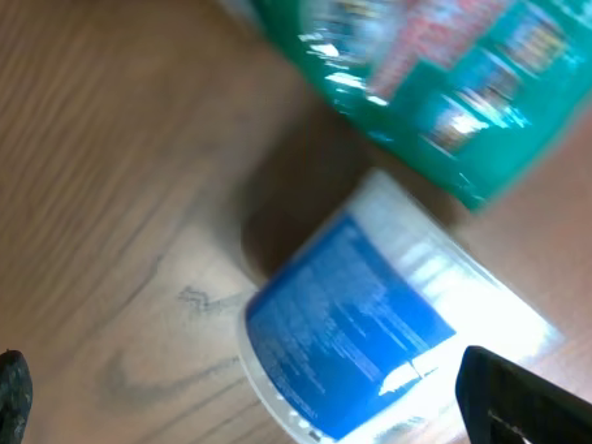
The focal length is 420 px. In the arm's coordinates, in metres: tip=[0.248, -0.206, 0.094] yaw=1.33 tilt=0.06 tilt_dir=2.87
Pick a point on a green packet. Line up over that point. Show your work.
Green packet: pixel (458, 77)
Spot straight below the gripper: (237, 225)
Offset right in the picture ~ 0.077 m
Offset up in the picture ~ 0.065 m
Picture right, in the arm's axes = (cos(yaw), sin(yaw)) = (cos(1.33), sin(1.33)) = (0.238, 0.971)
Picture up, in the arm's axes = (-sin(yaw), cos(yaw)) = (-0.971, 0.238)
Move = offset right * picture right + offset up * picture up = 0.077 * (0.238, 0.971) + 0.065 * (-0.971, 0.238) = (-0.045, 0.090) m
Target = tip + move = (0.248, -0.206) + (-0.045, 0.090) = (0.203, -0.116) m
Distance to move = sqrt((-0.045)**2 + 0.090**2) = 0.101 m
Lined up before the move (within 0.02 m)? 0.101 >= 0.02, so no
